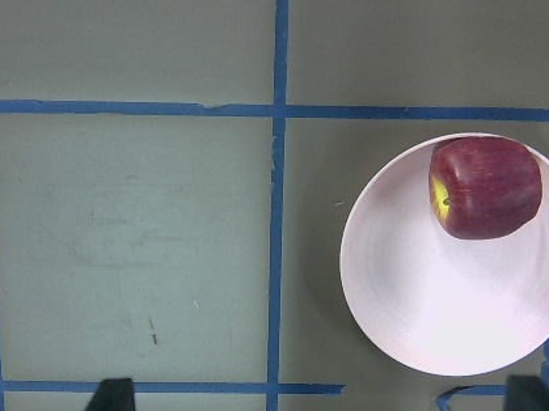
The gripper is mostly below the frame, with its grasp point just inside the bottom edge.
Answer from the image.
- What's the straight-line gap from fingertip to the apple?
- roughly 30.3 cm
